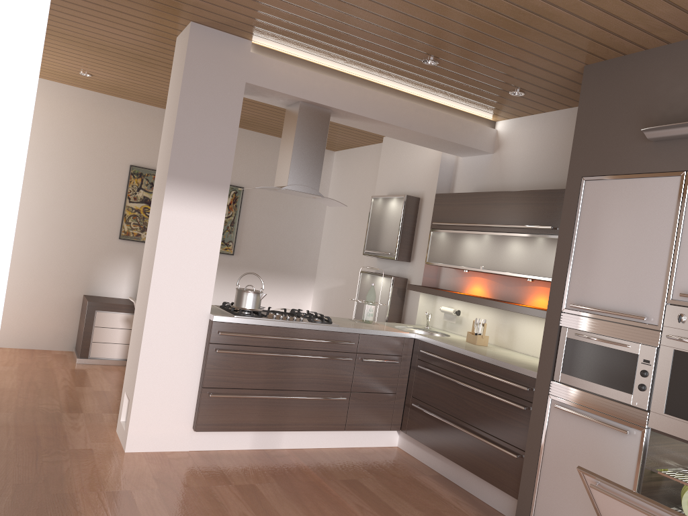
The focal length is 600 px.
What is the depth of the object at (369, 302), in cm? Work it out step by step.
Opposite edges: (373, 283), (367, 322)
Actual size ≈ 31.5 cm
Apparent size = √((373 - 367)² + (322 - 283)²) = 39 px
Distance from the camera = focal length · actual size / apparent size = 600 · 31.5 / 39 = 484.6 cm
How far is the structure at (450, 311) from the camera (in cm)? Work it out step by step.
Opposite edges: (439, 308), (460, 313)
Actual size ≈ 18.2 cm
Apparent size = √((460 - 439)² + (313 - 308)²) = 22 px
Distance from the camera = focal length · actual size / apparent size = 600 · 18.2 / 22 = 496.4 cm
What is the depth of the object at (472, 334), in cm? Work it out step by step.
Opposite edges: (474, 320), (474, 344)
Actual size ≈ 18.7 cm
Apparent size = 344 - 320 = 24 px
Distance from the camera = focal length · actual size / apparent size = 600 · 18.7 / 24 = 467.5 cm
